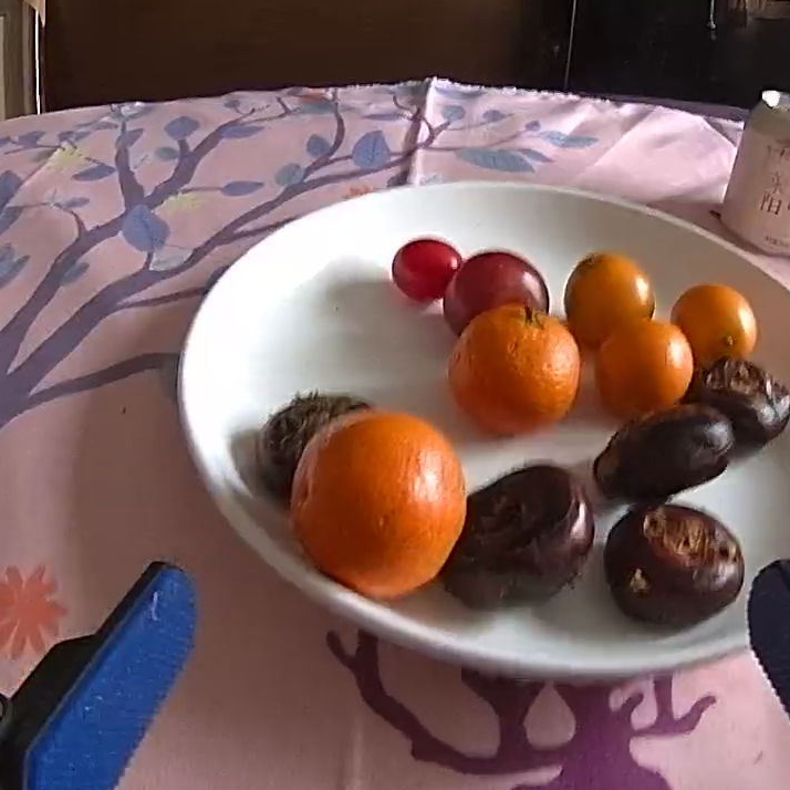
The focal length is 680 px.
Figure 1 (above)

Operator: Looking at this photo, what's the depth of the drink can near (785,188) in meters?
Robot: Approx. 0.357 meters.
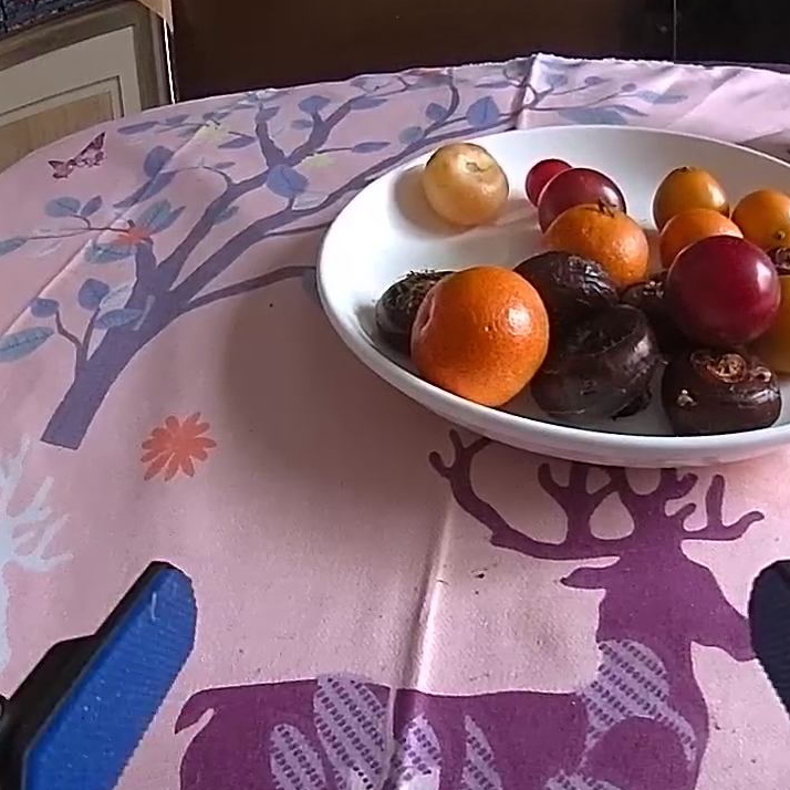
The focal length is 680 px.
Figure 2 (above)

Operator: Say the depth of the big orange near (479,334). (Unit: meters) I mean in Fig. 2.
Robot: Approx. 0.202 meters.
